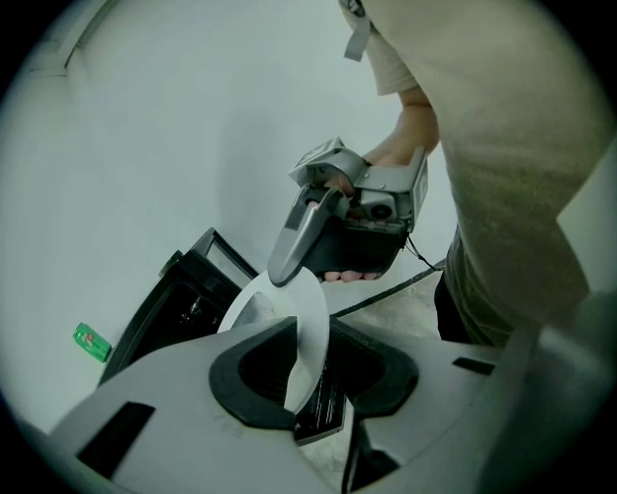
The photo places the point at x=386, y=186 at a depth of 4.2in.
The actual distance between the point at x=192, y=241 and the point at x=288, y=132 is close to 23.7in.
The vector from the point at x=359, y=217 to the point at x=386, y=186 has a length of 1.9in.
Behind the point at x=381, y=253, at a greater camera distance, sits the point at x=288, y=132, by 11.7in.
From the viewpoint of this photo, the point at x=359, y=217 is 6.0in away.
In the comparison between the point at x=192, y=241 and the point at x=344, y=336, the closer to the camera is the point at x=344, y=336.
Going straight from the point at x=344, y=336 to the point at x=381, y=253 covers 3.5in.
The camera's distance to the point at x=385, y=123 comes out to 16.5in.
